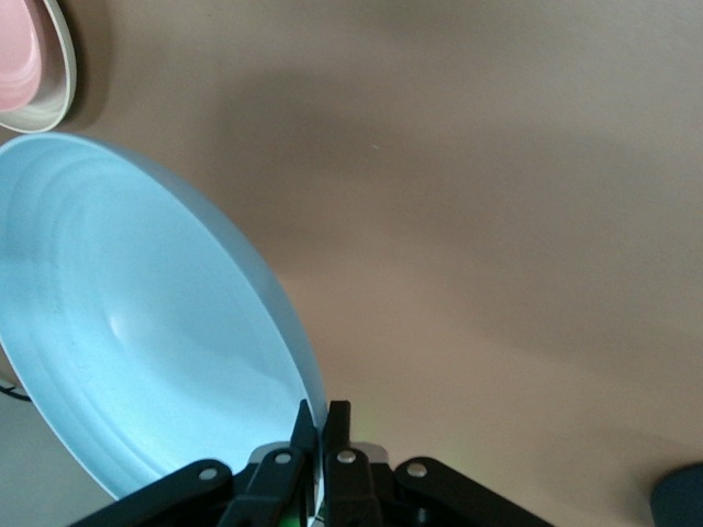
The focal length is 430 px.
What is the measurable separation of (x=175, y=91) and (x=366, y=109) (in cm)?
19.0

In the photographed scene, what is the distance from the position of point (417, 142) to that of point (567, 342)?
0.792 feet

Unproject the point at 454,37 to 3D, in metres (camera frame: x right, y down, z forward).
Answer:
(0.072, -0.164, 0.303)

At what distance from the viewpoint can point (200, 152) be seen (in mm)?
429

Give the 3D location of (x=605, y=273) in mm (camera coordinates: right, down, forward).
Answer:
(215, 7, 360)

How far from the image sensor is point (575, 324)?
0.397m

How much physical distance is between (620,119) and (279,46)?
0.265 meters

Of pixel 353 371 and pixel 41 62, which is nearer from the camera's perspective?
pixel 41 62

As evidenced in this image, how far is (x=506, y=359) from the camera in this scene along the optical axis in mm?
447

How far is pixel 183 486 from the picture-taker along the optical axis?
0.103m

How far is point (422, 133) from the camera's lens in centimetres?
34.8

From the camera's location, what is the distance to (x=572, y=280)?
0.374m

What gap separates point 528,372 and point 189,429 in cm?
35.4

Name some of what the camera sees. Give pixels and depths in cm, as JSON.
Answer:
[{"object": "light blue plate", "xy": [132, 350], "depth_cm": 21.5}]

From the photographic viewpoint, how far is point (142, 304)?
0.198 m

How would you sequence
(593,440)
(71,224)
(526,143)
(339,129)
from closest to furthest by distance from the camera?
(71,224), (526,143), (339,129), (593,440)

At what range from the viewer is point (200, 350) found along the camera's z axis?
0.640 feet

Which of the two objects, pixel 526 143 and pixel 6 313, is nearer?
pixel 6 313
